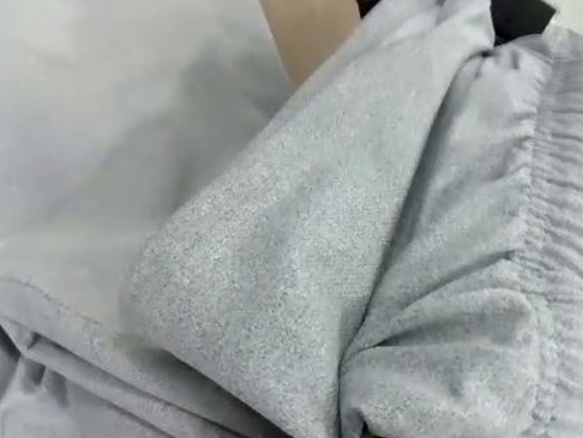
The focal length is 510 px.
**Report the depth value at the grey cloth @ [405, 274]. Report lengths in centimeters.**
roughly 13 cm

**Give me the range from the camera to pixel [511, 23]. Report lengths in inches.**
roughly 11 in

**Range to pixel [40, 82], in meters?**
roughly 0.24 m

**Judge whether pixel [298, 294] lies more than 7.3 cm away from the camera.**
yep

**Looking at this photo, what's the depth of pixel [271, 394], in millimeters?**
roughly 109 mm

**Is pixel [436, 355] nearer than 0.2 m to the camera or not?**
yep

